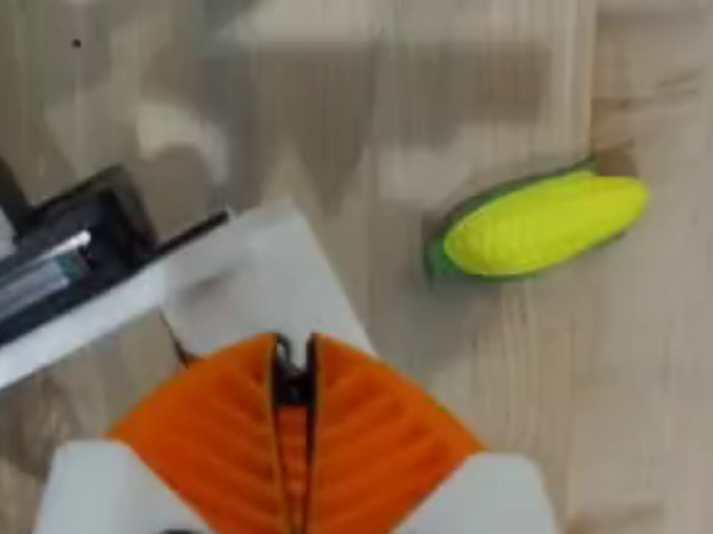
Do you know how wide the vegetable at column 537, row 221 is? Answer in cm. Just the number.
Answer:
3.6
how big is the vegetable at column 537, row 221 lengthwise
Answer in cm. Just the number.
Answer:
9.0
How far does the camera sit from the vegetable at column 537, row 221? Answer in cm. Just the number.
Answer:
35.2
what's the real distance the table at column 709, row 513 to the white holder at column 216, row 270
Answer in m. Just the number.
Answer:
0.320
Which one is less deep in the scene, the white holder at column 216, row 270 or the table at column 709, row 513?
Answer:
white holder
